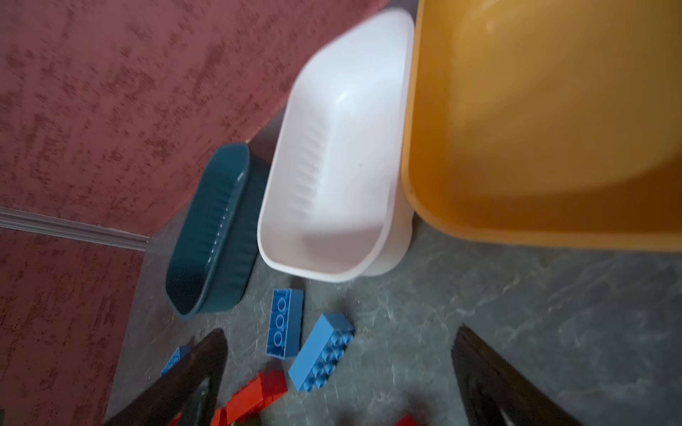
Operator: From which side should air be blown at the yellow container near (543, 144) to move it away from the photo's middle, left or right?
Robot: left
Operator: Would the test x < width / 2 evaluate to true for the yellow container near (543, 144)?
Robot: no
